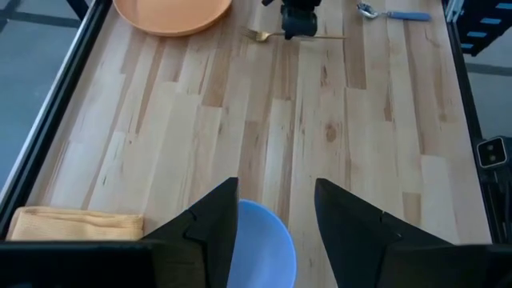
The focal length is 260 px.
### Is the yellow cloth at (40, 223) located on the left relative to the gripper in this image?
yes

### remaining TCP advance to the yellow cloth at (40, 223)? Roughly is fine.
To be level with the yellow cloth at (40, 223), the gripper must still advance 21 cm.

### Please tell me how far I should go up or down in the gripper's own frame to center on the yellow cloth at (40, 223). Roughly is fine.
For the arm to point straight at the yellow cloth at (40, 223), its up/down shift in the gripper's own frame is 17 cm down.

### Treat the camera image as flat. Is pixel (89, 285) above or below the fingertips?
Pixel (89, 285) appears below the fingertips in the camera image.

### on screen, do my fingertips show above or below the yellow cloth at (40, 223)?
The fingertips appear above the yellow cloth at (40, 223) in the shot.

